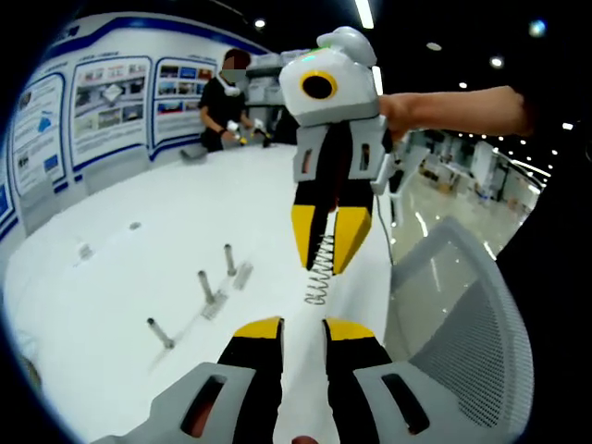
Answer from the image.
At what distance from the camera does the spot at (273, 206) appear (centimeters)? 55.0
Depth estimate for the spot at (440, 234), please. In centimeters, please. 28.4
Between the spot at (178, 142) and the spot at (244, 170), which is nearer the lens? spot at (244, 170)
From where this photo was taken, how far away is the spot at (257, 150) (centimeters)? 139.0
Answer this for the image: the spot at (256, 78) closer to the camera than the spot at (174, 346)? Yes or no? No
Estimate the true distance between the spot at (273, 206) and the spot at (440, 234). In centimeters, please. 42.6
